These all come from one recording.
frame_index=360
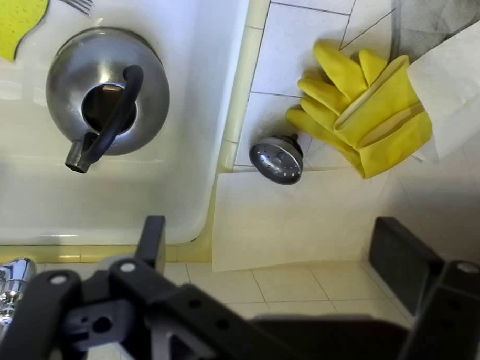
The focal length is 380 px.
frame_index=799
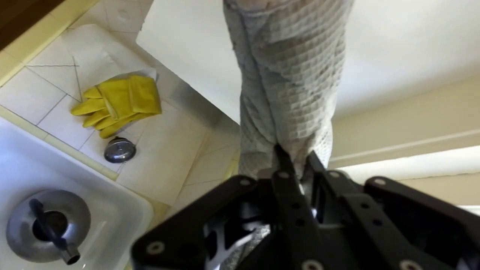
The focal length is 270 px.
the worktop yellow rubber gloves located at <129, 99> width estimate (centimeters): 12.8
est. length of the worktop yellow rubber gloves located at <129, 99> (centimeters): 21.8
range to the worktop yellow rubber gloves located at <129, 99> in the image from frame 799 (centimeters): 77.4
